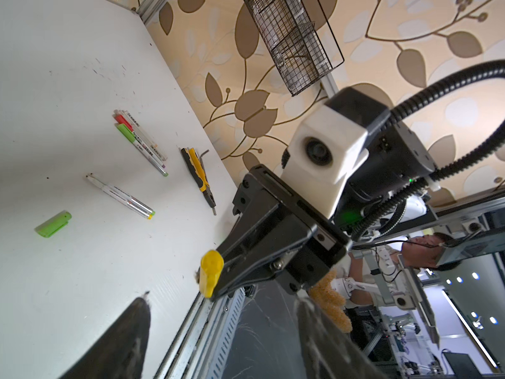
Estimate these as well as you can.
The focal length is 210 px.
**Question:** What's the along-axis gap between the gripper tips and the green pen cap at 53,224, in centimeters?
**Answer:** 17.4 cm

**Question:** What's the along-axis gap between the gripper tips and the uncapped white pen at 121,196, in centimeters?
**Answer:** 27.1 cm

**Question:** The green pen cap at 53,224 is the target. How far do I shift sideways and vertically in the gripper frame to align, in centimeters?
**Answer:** 22.7 cm left, 7.9 cm down

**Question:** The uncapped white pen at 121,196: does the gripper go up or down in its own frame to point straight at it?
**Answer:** down

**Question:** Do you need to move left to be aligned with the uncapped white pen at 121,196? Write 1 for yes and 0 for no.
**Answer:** 1

